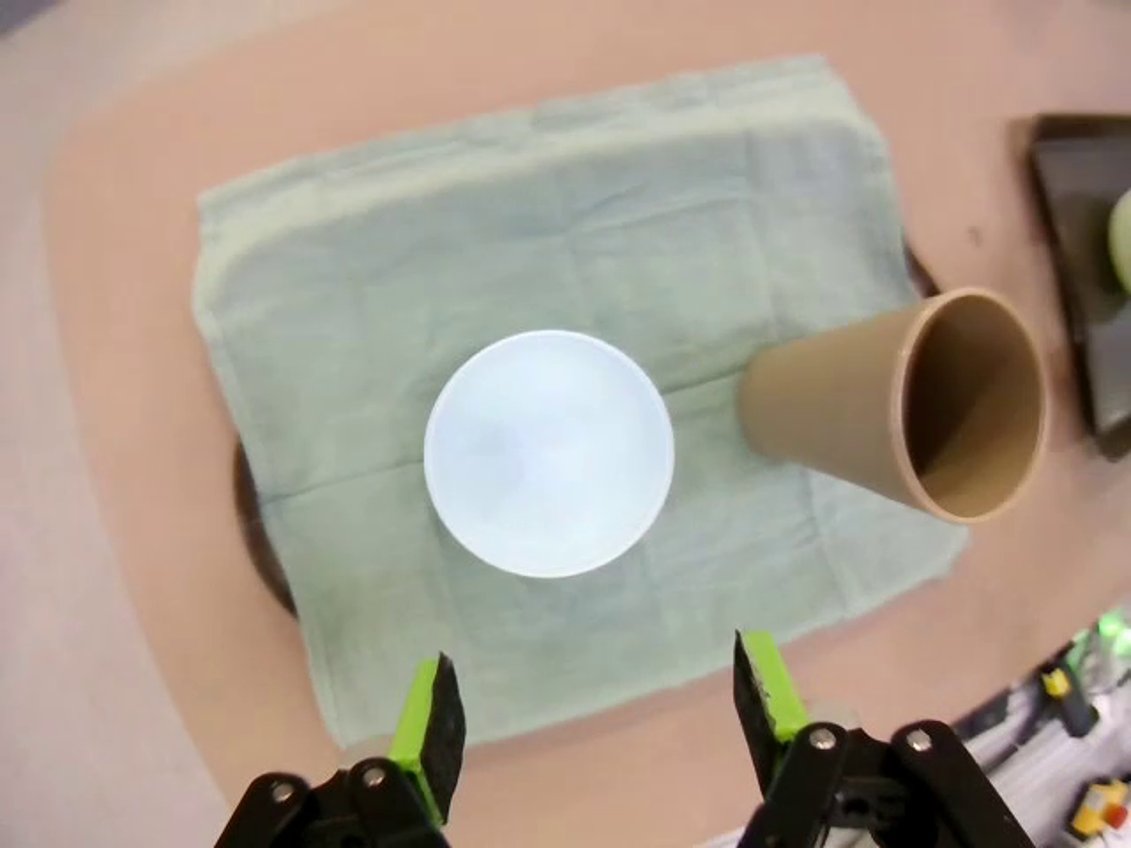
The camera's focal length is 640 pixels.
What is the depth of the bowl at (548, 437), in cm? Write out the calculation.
Physical size ≈ 12.2 cm
Opposite edges: (425, 454), (672, 454)
Size in pixels = 672 - 425 = 247 px
Distance from the camera = focal length * physical size / size in pixels = 640 * 12.2 / 247 = 31.6 cm
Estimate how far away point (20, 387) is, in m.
0.27
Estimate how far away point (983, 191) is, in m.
0.41
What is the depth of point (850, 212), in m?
0.35
